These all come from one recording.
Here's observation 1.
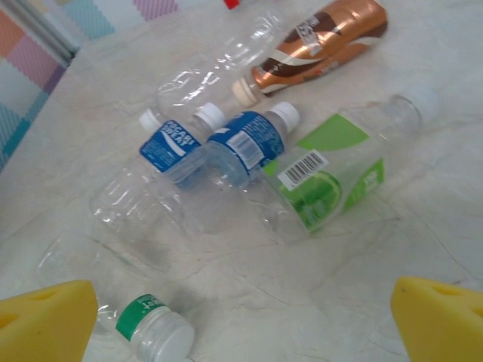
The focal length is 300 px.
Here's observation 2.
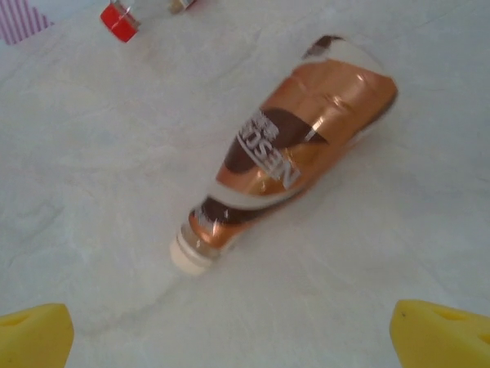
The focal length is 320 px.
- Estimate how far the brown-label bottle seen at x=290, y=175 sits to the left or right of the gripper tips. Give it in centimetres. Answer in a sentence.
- The side offset from the fingertips to the brown-label bottle seen at x=290, y=175 works out to 3.3 cm right.
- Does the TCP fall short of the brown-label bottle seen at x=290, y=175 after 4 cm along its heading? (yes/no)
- Yes
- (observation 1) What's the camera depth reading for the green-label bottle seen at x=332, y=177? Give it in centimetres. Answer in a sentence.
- Seen from the camera, the green-label bottle seen at x=332, y=177 lies at a depth of 20.3 cm.
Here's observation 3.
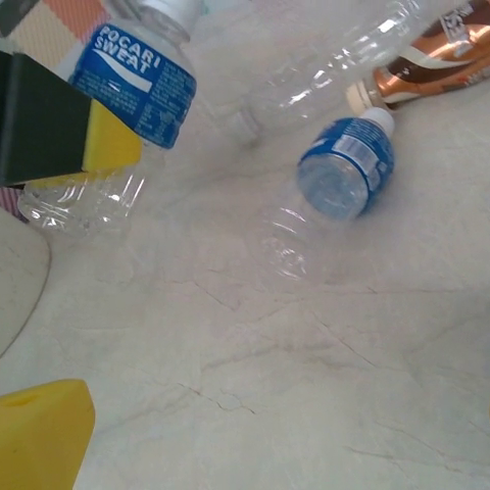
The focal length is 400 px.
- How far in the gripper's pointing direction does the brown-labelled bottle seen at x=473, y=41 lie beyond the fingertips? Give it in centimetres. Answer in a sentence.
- In the pointing direction, the distance still to close between the jaws and the brown-labelled bottle seen at x=473, y=41 is 25.6 cm.
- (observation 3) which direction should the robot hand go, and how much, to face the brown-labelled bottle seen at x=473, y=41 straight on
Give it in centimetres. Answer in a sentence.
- The end effector points straight at the brown-labelled bottle seen at x=473, y=41 after shifting 13.4 cm right and 7.9 cm up.
